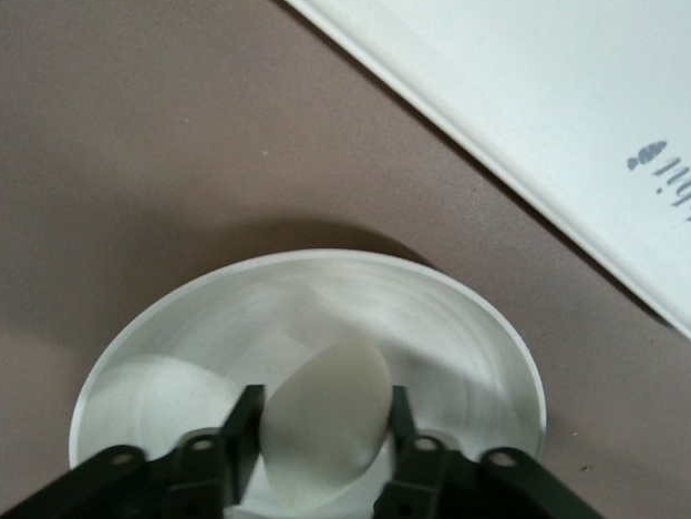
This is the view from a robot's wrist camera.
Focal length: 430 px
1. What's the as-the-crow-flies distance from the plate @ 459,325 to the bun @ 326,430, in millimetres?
A string stretched from the plate @ 459,325 to the bun @ 326,430 would measure 69 millimetres.
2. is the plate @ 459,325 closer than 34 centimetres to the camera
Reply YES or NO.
YES
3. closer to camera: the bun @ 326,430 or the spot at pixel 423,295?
Checking the bun @ 326,430 against the spot at pixel 423,295, the one with less depth is the bun @ 326,430.
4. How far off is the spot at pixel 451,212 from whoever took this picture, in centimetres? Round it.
The range from the camera to the spot at pixel 451,212 is 17 centimetres.
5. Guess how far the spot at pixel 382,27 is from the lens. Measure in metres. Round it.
The z-distance from the camera to the spot at pixel 382,27 is 0.14 metres.
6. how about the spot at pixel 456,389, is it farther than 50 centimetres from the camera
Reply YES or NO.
NO
